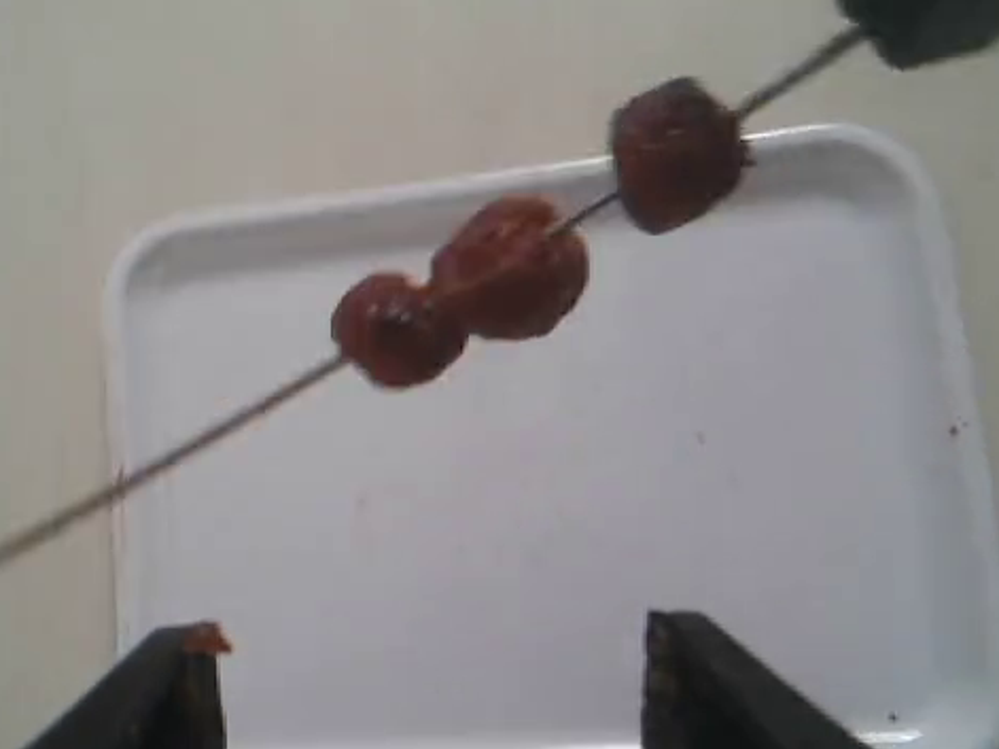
Prompt: camera fixed. does the tray at (741, 442) move left or right to get centred horizontally?
Response: Left.

Prompt: Hey, are your fingertips off to the left of the skewer at (9, 548)? Return a boolean.
Response: False

